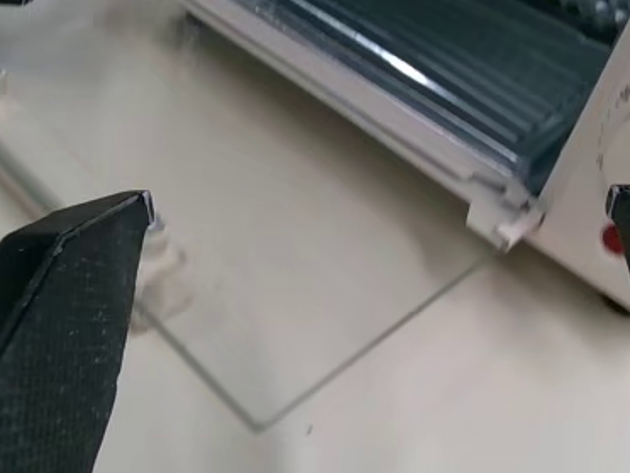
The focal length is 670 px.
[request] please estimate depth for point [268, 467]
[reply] 18.5 cm.
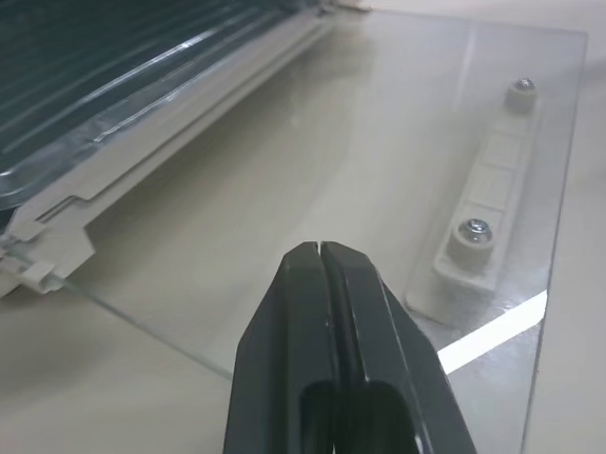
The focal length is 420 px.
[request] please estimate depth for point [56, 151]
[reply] 14.3 cm.
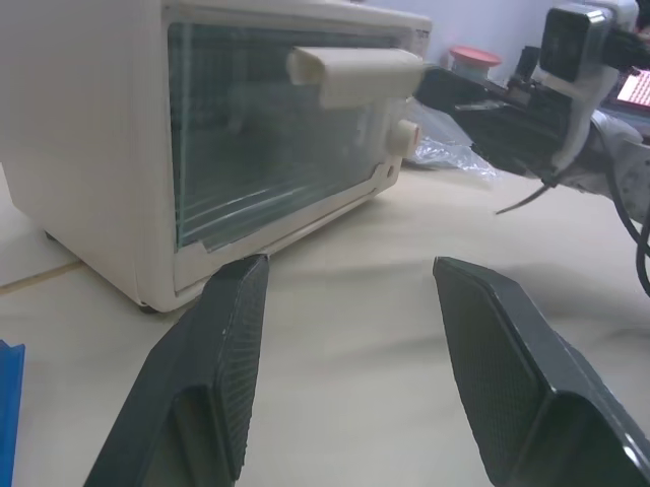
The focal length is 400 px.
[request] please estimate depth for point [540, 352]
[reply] 6.2 cm.
